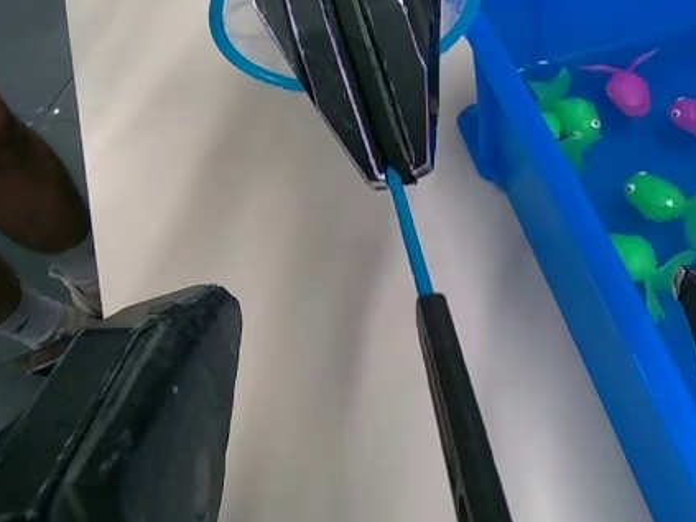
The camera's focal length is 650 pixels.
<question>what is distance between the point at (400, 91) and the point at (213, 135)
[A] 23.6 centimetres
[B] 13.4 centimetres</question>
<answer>A</answer>
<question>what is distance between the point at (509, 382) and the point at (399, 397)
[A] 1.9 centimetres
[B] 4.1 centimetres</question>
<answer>B</answer>
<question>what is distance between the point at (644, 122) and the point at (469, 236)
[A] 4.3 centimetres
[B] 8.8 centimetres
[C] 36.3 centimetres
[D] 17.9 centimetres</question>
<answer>B</answer>
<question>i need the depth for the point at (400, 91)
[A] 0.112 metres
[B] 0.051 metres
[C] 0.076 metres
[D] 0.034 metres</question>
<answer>A</answer>
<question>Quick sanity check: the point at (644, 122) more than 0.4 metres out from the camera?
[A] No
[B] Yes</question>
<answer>A</answer>
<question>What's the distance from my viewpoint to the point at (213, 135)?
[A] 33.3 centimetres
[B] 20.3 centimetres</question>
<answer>A</answer>
